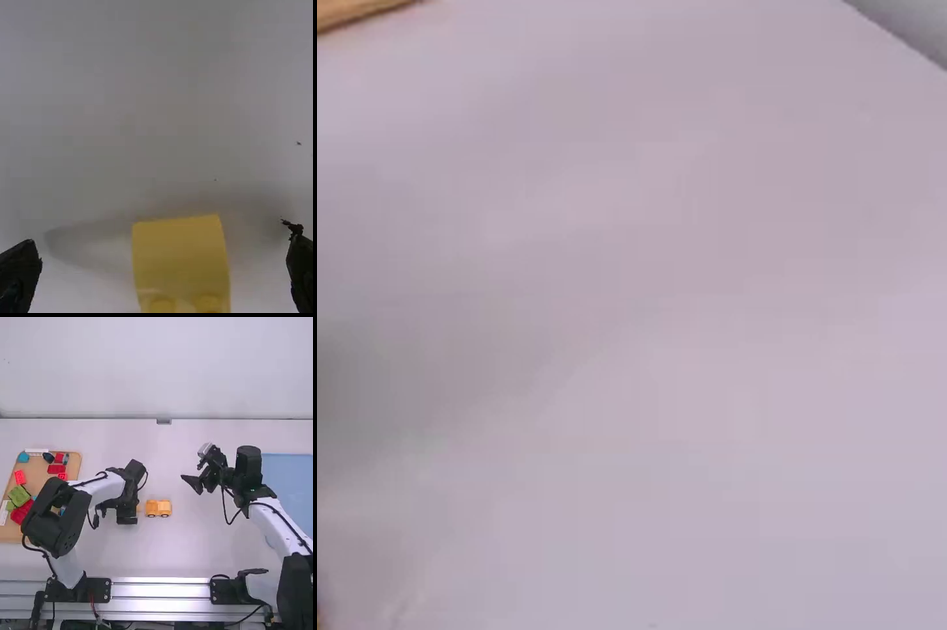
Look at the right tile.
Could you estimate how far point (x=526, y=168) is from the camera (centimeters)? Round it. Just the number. 44
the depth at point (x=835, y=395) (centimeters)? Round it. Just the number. 36
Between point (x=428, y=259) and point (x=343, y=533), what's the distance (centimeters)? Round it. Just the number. 13
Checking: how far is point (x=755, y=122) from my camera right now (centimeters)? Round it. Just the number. 46
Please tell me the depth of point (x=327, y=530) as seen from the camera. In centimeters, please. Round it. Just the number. 32
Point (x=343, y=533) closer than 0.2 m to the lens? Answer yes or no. no
